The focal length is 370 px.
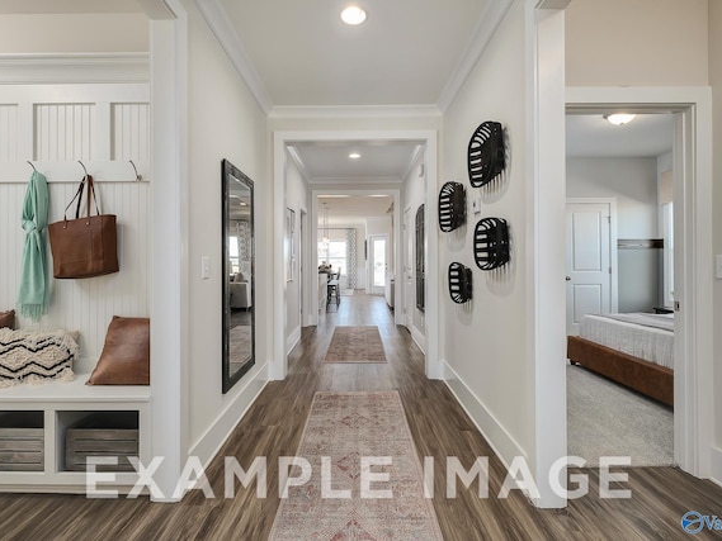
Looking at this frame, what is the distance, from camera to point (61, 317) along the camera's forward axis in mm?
2123

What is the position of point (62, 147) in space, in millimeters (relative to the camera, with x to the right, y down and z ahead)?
(-1739, -717, 2120)

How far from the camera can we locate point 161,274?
1.73 metres

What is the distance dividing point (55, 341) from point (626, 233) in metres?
6.82

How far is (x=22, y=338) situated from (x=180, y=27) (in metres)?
1.82

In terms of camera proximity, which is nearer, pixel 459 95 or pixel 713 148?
pixel 713 148

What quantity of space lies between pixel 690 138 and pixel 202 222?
8.92ft

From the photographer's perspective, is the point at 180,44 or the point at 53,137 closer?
the point at 180,44

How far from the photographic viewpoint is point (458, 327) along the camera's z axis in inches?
121

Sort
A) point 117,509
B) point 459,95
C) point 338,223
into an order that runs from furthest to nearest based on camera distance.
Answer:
point 338,223 > point 459,95 > point 117,509

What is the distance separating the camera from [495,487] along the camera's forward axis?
6.08 feet

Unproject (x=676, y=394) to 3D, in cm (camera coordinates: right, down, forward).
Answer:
(179, 71, 209)

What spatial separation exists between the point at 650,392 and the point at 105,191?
166 inches

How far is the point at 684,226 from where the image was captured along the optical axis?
2033 mm

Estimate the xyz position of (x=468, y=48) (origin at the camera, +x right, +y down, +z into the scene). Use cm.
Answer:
(75, -155, 256)

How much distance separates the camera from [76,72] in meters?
2.13

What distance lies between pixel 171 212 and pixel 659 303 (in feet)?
22.0

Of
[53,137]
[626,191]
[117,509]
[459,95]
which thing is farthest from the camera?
[626,191]

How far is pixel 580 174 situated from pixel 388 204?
16.2 feet

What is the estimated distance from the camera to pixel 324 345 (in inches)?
202

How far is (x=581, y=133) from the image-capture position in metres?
4.57

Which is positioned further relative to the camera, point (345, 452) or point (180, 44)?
point (345, 452)

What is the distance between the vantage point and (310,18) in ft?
7.29
